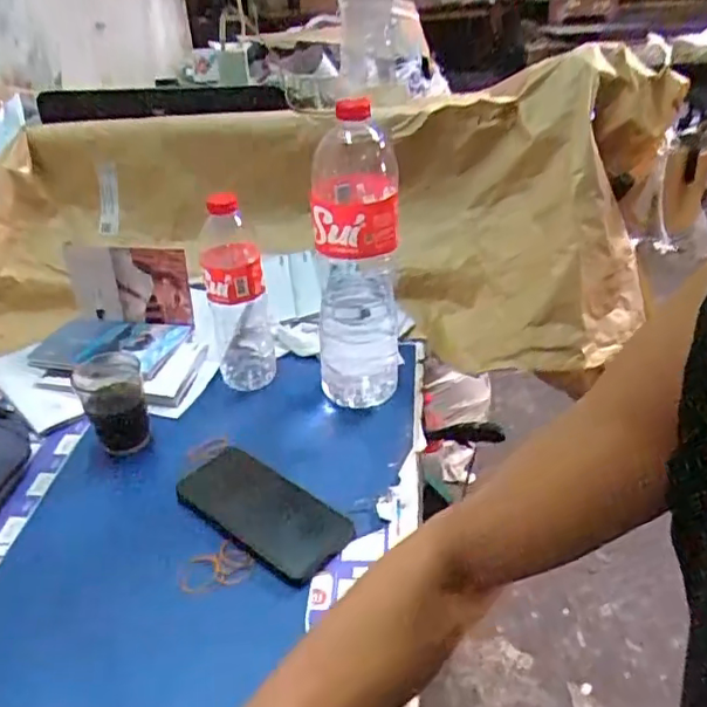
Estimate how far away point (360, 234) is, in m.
0.633
